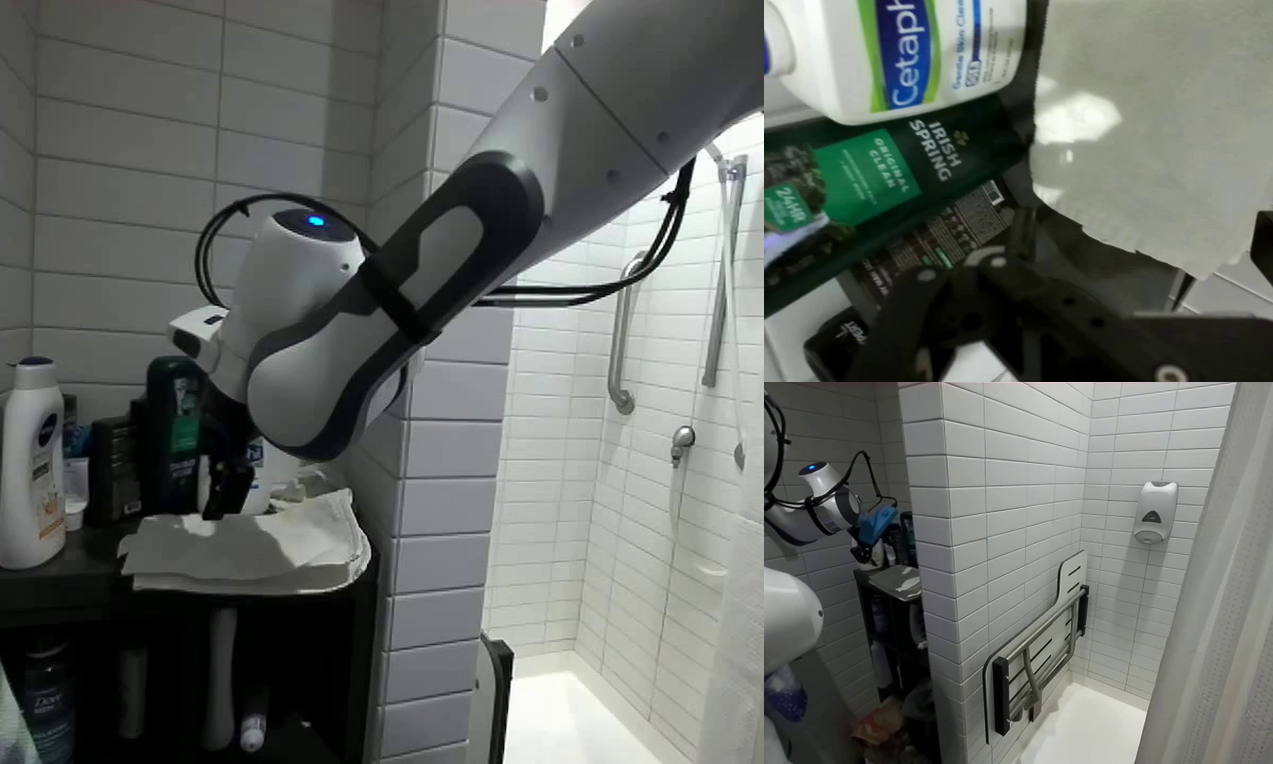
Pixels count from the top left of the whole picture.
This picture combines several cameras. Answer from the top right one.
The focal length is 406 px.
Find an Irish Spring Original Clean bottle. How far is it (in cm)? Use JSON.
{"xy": [898, 166], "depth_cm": 24.2}
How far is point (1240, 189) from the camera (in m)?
0.230
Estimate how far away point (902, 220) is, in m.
0.240
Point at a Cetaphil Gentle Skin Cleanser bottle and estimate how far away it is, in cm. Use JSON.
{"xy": [903, 44], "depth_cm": 21.1}
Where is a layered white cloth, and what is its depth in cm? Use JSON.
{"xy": [1185, 122], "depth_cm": 23.3}
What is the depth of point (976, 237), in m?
0.314
